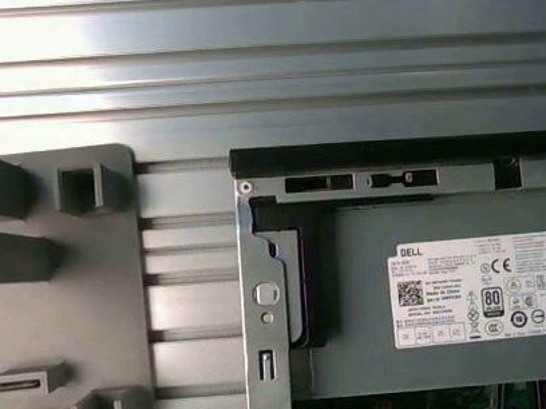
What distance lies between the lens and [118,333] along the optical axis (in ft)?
1.184

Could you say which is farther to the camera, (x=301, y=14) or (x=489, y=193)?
(x=301, y=14)

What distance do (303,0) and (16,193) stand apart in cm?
24.1

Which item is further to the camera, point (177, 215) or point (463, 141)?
point (177, 215)

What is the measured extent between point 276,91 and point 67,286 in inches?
7.82

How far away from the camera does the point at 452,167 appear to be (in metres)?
0.209

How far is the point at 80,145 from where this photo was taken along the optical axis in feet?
1.249

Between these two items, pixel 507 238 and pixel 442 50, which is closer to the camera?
pixel 507 238

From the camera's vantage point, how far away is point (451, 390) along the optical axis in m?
0.339

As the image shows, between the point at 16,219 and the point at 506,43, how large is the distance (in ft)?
1.200

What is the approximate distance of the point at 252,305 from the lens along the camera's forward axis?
0.652ft

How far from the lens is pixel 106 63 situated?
1.271 ft

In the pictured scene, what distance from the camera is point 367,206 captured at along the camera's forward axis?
21.7cm

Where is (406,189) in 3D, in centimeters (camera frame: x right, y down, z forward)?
(5.3, -0.6, 20.8)

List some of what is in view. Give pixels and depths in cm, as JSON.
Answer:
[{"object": "power supply", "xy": [467, 348], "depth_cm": 21.1}, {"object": "fixture", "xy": [106, 253], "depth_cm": 36.7}]

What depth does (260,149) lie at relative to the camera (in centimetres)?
20.7

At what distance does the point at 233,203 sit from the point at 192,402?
0.141 meters

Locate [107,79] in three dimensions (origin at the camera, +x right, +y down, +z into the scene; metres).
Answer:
(-0.117, -0.089, 0.386)
